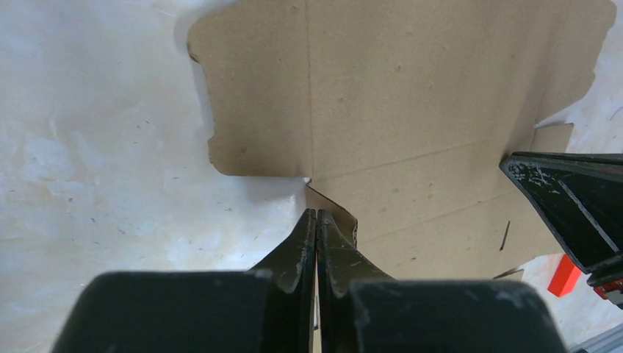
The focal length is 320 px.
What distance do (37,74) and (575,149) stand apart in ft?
1.13

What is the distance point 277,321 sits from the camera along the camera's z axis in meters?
0.04

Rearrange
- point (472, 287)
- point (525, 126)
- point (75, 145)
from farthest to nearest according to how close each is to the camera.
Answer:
point (525, 126) > point (75, 145) > point (472, 287)

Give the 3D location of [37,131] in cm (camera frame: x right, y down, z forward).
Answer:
(-9.5, -1.5, 10.6)

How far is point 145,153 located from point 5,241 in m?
0.06

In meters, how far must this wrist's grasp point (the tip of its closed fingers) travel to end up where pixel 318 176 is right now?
0.02

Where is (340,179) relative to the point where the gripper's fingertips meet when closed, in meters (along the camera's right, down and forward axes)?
(0.012, -0.018, 0.018)

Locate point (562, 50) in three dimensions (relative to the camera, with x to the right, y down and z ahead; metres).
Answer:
(0.158, -0.081, 0.202)

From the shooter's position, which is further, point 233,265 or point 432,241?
point 432,241

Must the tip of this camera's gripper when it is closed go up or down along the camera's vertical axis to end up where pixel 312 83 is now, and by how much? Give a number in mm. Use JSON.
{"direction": "up", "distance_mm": 60}

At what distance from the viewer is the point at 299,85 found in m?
0.14

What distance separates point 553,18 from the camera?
7.38 inches

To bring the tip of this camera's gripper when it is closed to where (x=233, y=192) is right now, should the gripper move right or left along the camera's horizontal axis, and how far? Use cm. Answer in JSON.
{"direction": "left", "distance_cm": 3.8}

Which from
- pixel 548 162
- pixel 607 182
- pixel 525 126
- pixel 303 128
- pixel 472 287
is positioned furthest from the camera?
pixel 525 126

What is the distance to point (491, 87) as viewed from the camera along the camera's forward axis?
18.8cm

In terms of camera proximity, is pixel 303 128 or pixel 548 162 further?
pixel 548 162

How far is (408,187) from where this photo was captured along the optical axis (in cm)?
19.2

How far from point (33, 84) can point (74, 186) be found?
37 mm

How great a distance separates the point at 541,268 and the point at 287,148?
326 mm

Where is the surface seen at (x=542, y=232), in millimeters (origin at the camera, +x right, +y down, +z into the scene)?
(207, 52, 289)

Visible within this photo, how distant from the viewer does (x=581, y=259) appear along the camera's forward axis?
0.609 ft

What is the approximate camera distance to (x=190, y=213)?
0.14m

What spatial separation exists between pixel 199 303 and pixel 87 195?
117 mm

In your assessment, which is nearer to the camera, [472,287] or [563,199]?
[472,287]

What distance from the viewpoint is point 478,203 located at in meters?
0.23

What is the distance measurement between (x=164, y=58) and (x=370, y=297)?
11.5 centimetres

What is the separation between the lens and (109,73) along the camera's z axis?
0.354 ft
